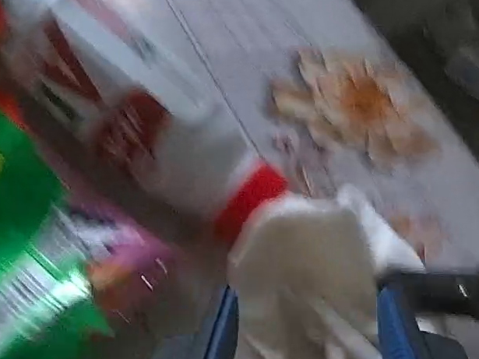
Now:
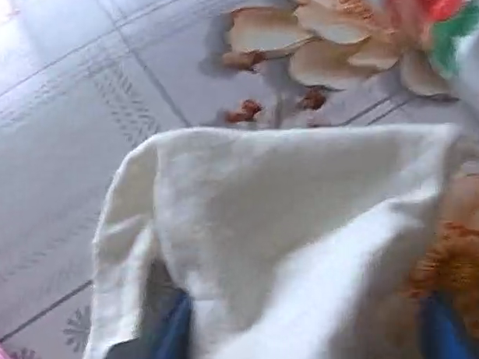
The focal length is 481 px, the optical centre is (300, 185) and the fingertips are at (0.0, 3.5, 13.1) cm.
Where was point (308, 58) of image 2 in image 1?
[318, 125]
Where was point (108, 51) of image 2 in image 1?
[194, 70]
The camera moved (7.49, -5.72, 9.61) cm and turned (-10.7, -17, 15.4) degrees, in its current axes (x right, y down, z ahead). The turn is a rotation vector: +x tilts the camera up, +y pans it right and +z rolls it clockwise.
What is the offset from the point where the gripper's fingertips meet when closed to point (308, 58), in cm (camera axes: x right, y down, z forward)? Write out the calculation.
Same point in image 1: (318, 125)
Lens distortion: small
Corrected for the turn = (318, 125) rotated by (10.7, 17, -15.4) degrees = (438, 2)
Shift in x = 438 - 308 = 130 px
Pixels from centre = 438 - 300 = 138 px
Depth = (focal length * move right - pixels from centre * move ahead) / shift = (481 * 7.49 - 138 * 9.61) / 130 = (3602.69 - 1326.18) / 130 = 2276.51 / 130 = 17.5 cm
Right of the camera = (x - centre x) * depth / focal length = (308 - 300) * 17.5 / 481 = 0.3 cm
Down from the camera = (y - centre y) * depth / focal length = (58 - 185) * 17.5 / 481 = -4.6 cm
Offset = (right, down, depth) - fingertips = (0.3, -4.6, 17.5) - (0.0, 3.5, 13.1) = (0.3, -8.1, 4.4) cm
Between the fingers? no
